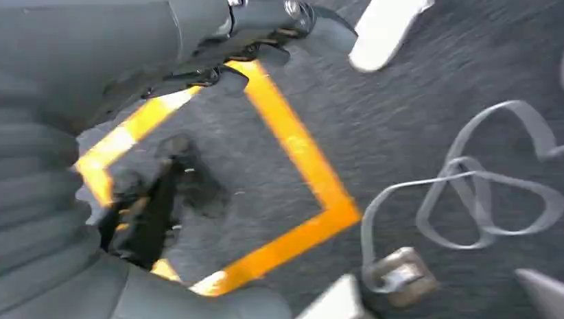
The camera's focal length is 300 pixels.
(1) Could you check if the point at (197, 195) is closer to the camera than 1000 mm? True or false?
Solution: True
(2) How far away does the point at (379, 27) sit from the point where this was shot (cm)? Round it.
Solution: It's roughly 43 cm from the lens.
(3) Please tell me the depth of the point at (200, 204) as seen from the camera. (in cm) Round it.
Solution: Roughly 53 cm from the viewpoint.
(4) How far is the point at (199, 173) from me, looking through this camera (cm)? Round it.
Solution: About 52 cm.
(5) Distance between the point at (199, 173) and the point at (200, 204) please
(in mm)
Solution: My estimate is 56 mm.
